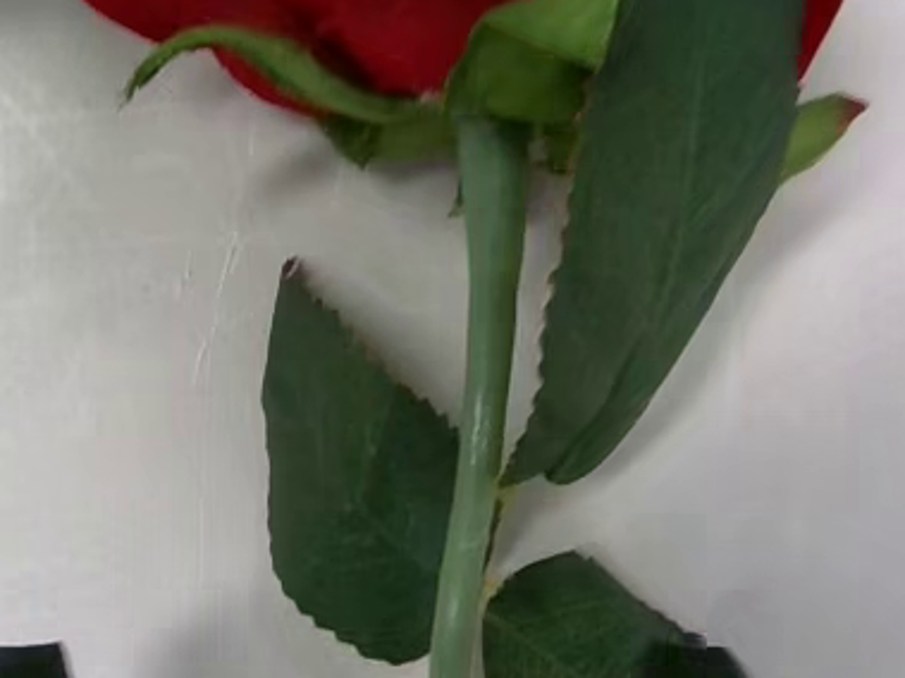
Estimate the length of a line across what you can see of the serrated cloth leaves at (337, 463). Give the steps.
Real size ≈ 2.5 cm
Endpoints: (268, 463), (454, 463)
Apparent size = 454 − 268 = 186 px
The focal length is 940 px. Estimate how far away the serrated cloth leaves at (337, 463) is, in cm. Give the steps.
Depth = focal length × real size ÷ apparent size = 940 × 2.5 ÷ 186 = 12.6 cm
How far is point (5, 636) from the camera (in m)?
0.13
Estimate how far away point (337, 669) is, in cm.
12.9
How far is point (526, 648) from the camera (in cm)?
12.3
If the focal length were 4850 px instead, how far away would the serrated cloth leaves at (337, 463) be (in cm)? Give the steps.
Depth = focal length × real size ÷ apparent size = 4850 × 2.5 ÷ 186 = 65.2 cm
